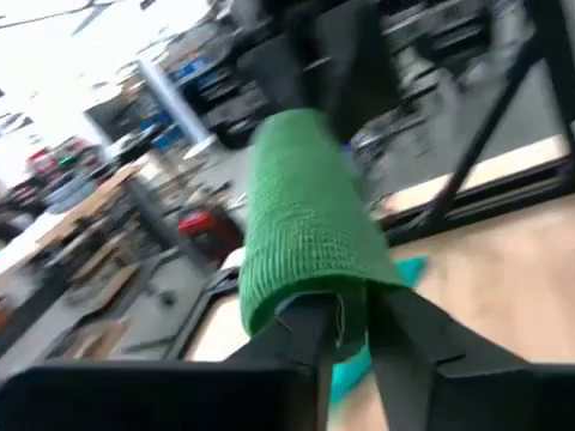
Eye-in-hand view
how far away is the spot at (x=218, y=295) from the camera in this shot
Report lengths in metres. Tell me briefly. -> The spot at (x=218, y=295) is at a depth of 0.880 metres.
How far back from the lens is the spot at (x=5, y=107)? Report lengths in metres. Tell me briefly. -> The estimated depth of the spot at (x=5, y=107) from the camera is 4.093 metres.
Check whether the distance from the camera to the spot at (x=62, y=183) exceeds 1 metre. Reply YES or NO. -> YES
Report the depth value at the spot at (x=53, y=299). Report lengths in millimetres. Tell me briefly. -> The camera is separated from the spot at (x=53, y=299) by 2490 millimetres.
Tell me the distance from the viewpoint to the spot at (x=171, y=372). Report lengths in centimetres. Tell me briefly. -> The spot at (x=171, y=372) sits 3.6 centimetres from the camera.
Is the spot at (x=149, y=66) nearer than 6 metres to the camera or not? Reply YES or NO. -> YES
